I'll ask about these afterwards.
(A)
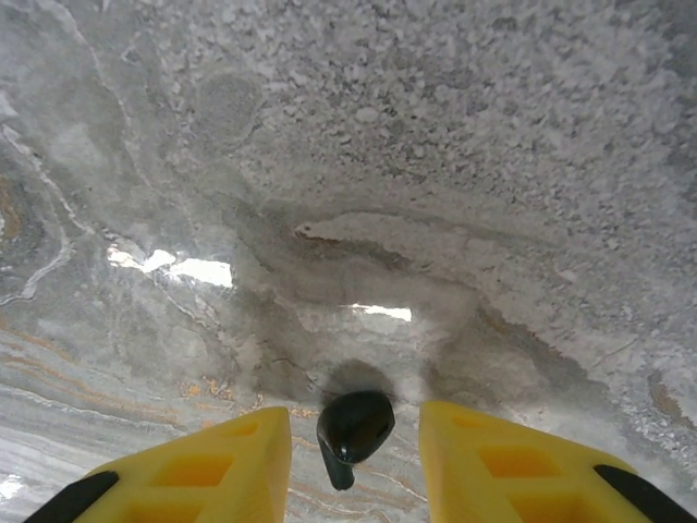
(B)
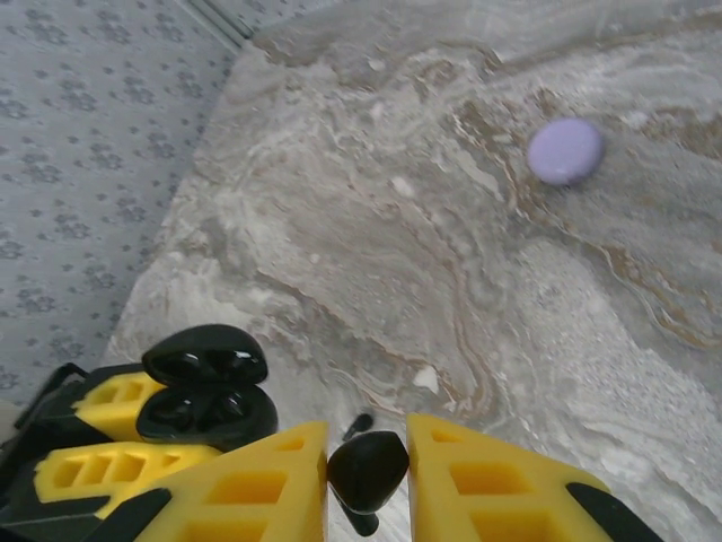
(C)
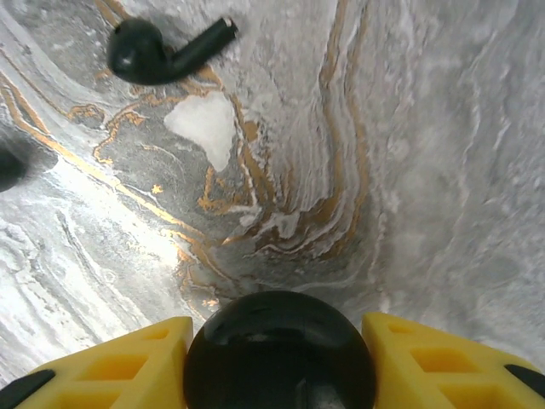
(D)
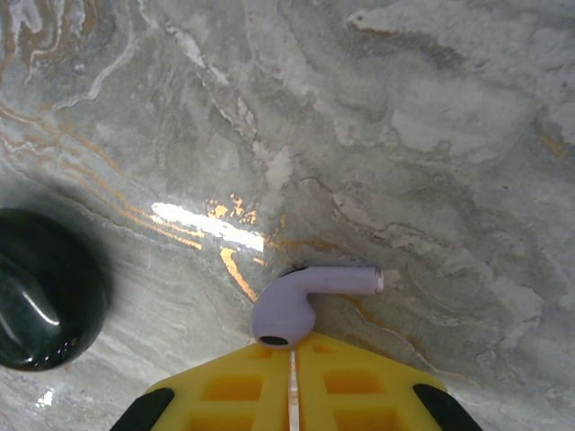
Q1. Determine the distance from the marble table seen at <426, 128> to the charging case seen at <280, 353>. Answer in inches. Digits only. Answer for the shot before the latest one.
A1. 2.7

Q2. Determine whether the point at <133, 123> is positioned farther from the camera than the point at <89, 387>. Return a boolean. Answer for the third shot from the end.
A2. True

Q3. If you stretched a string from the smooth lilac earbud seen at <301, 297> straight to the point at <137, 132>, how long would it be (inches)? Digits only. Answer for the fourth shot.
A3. 2.2

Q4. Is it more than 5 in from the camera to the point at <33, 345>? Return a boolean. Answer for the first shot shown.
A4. False

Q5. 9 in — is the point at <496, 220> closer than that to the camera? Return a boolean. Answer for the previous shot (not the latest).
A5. True

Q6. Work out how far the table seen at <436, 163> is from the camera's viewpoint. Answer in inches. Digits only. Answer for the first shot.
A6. 2.9

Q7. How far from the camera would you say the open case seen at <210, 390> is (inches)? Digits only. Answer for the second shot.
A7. 6.4

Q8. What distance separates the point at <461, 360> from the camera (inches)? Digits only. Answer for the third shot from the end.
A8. 12.5

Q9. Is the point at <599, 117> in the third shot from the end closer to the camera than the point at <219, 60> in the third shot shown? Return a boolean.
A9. False

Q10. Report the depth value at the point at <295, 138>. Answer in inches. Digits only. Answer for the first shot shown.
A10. 2.8

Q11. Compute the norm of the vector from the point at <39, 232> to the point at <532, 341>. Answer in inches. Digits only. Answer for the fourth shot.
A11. 4.9

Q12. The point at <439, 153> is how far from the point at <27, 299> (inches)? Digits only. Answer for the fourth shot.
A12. 4.2

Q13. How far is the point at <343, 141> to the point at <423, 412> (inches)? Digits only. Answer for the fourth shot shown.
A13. 2.0

